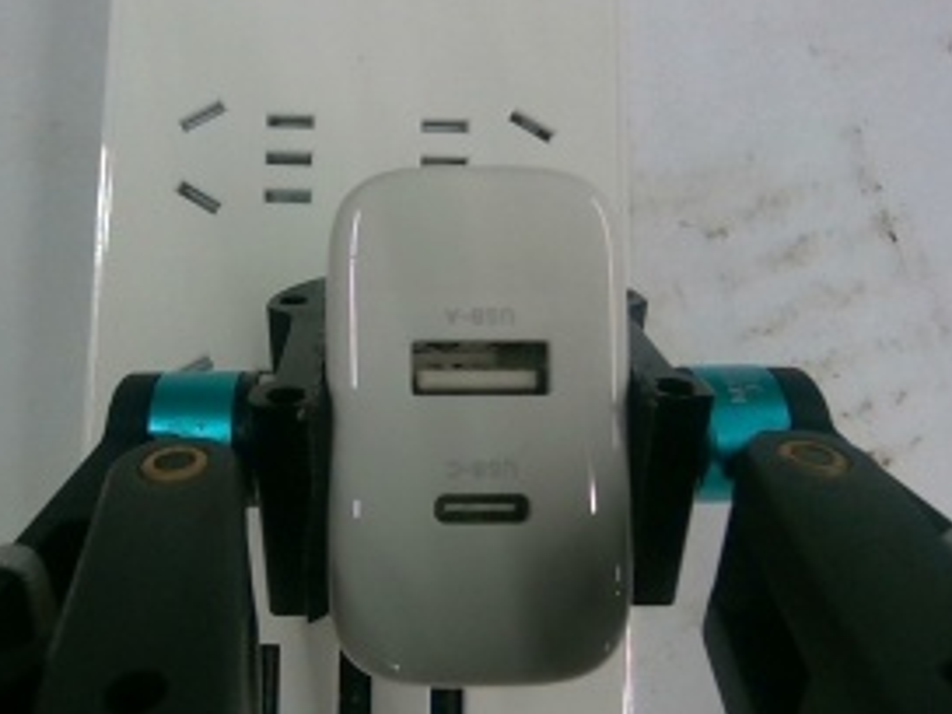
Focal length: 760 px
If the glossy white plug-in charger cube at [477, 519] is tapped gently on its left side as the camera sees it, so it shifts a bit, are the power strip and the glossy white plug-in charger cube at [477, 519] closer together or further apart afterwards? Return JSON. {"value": "further apart"}
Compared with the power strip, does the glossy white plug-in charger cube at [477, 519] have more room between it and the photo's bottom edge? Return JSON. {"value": "no"}
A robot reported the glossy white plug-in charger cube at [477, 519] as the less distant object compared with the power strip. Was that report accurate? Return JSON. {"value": "yes"}
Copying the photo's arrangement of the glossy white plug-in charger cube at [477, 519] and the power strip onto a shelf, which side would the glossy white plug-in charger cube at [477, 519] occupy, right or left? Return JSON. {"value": "right"}
